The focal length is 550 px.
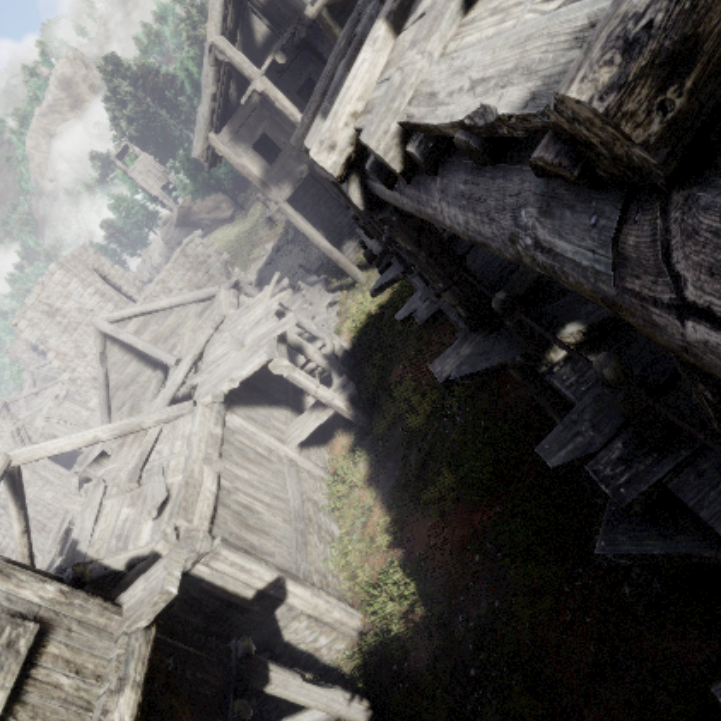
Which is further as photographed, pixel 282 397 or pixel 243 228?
pixel 243 228

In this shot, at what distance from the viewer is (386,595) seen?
34.4 feet

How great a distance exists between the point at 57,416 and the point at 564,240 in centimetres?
3501

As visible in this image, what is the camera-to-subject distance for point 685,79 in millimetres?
1383

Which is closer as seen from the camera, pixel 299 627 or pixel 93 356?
pixel 299 627

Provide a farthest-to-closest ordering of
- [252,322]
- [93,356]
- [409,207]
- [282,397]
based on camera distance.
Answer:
[93,356], [282,397], [252,322], [409,207]

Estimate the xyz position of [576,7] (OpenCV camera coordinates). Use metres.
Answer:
(0.73, -1.20, 1.89)

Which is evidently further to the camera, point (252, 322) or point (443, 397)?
point (252, 322)

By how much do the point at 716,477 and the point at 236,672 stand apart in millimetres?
7758

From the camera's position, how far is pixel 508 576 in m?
8.04

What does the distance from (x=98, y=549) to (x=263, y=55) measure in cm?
2006

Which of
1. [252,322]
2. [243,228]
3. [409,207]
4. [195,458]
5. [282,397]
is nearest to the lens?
[409,207]

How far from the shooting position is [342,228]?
913 inches

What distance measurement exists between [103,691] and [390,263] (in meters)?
8.03

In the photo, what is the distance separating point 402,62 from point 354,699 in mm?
9955

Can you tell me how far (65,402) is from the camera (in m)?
43.8

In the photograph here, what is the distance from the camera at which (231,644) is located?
342 inches

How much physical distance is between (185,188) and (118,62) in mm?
26717

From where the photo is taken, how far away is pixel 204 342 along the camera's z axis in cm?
1802

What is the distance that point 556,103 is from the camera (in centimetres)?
158

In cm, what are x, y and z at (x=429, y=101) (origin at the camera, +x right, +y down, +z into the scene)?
(37, -140, 297)

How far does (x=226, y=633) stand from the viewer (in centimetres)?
1145

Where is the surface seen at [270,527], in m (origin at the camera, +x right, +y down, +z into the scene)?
(-2.11, 3.86, 12.59)
